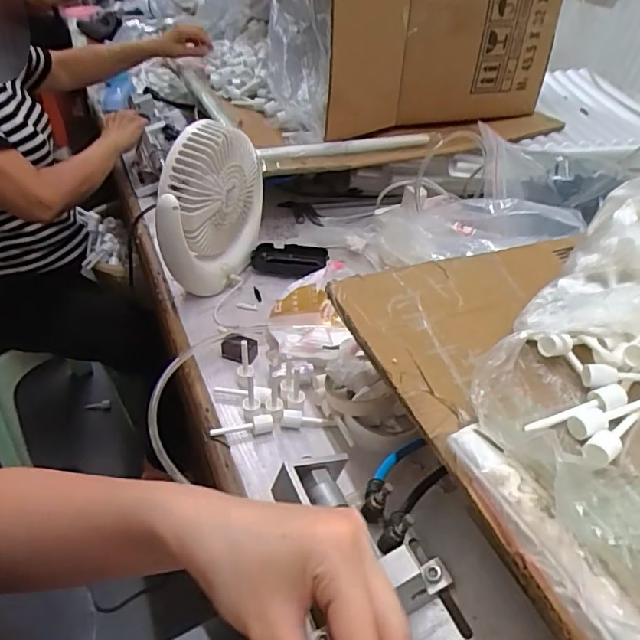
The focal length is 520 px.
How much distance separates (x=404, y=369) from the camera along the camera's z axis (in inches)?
16.92

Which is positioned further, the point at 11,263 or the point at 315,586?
the point at 11,263

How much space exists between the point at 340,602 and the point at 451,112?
91.7cm

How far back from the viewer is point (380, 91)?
38.49 inches

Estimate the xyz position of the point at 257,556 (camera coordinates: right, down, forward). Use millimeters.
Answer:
(-27, 102, 224)

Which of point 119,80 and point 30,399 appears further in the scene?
point 30,399

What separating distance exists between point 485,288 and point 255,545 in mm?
370

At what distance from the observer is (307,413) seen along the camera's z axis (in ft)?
1.891

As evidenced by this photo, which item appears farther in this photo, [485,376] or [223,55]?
[223,55]

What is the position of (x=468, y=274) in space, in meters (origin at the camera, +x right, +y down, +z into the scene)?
(0.153, -0.047, 0.538)

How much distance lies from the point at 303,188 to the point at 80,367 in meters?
0.994

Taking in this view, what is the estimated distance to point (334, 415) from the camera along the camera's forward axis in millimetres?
561

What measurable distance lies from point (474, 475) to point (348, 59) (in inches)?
30.37

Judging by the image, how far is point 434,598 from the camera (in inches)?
15.03

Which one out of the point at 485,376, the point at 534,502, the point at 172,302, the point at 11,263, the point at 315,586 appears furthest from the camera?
the point at 11,263

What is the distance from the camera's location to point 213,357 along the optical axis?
2.075 feet

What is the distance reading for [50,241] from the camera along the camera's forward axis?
97.6 centimetres

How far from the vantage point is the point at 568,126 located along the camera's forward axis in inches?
38.38

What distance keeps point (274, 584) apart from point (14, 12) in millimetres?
1148

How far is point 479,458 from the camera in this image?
349 mm

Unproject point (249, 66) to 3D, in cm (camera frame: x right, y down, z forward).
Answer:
(-13.7, -49.6, 102.4)

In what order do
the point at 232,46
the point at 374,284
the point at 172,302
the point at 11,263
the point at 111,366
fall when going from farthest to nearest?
the point at 232,46 > the point at 111,366 > the point at 11,263 > the point at 172,302 > the point at 374,284

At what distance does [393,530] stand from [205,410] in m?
0.277
